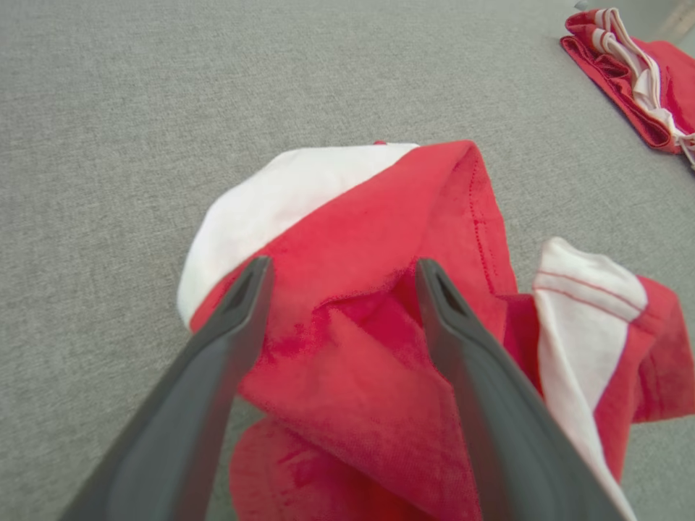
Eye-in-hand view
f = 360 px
The surface at (586, 49) has a depth from the camera of 32.9 centimeters.
In camera coordinates, the surface at (591, 436) has a depth of 10.0 centimeters.
Measured from the camera, the surface at (27, 289) is 11.8 centimeters away.
Measured from the camera, the surface at (560, 297) is 10.6 centimeters away.
